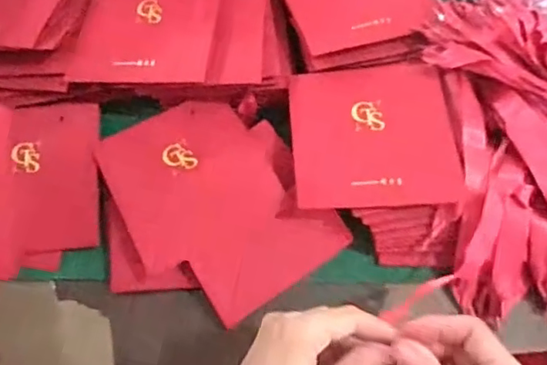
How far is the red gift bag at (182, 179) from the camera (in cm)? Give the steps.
Opposite edges: (118, 216), (278, 138)
Actual size ~ 16.6 cm
Size in pixels = sqrt((278 - 118)**2 + (216 - 138)**2) = 178 px
Focal length ~ 560 px
Distance = focal length * actual size / size in pixels = 560 * 16.6 / 178 = 52.2 cm
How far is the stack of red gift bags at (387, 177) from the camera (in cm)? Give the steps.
Opposite edges: (393, 63), (393, 266)
Actual size ~ 18.8 cm
Size in pixels = 266 - 63 = 203 px
Distance = focal length * actual size / size in pixels = 560 * 18.8 / 203 = 51.9 cm
